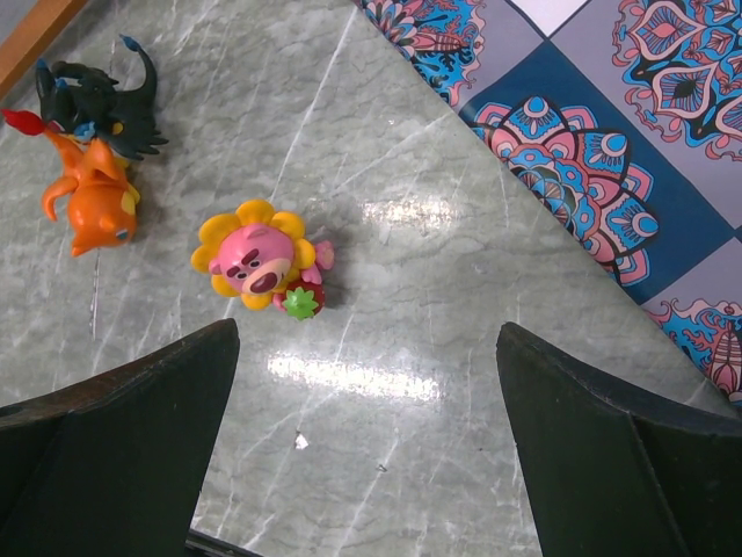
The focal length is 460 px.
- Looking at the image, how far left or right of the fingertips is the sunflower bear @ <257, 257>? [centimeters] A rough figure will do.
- 5 centimeters to the left
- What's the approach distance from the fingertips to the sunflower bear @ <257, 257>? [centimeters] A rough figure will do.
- 6 centimeters
